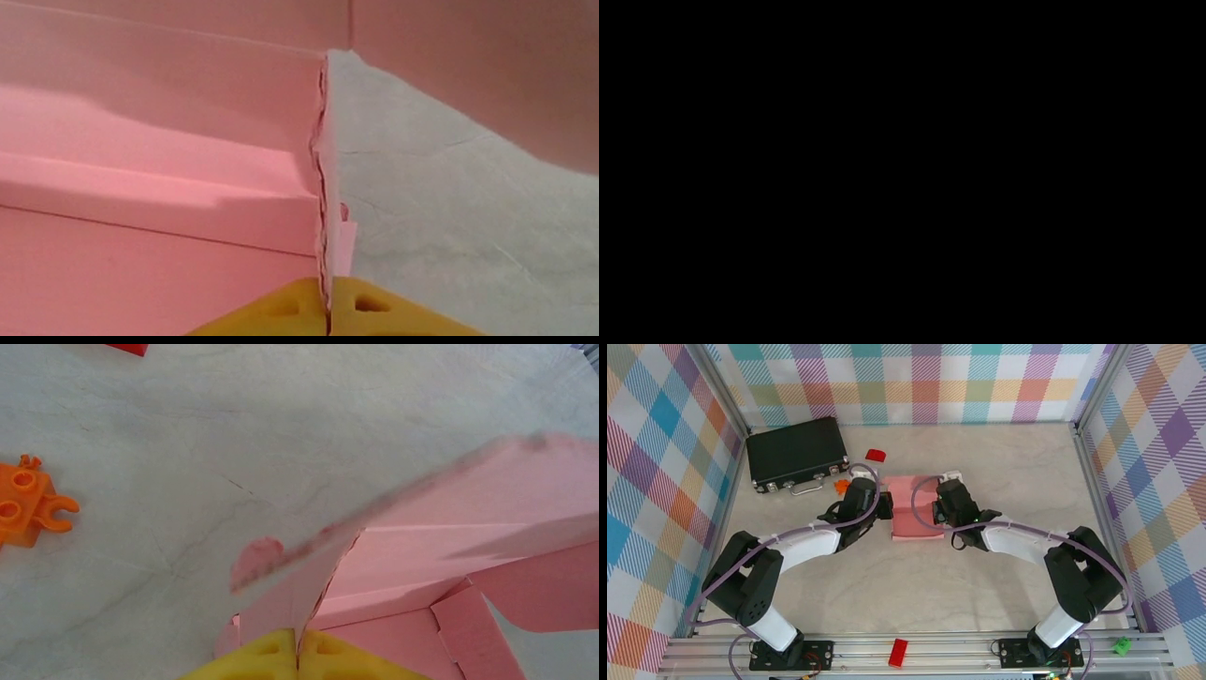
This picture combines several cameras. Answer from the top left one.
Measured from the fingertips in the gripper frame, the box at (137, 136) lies 4.9 centimetres left, 0.7 centimetres up and 5.1 centimetres forward.
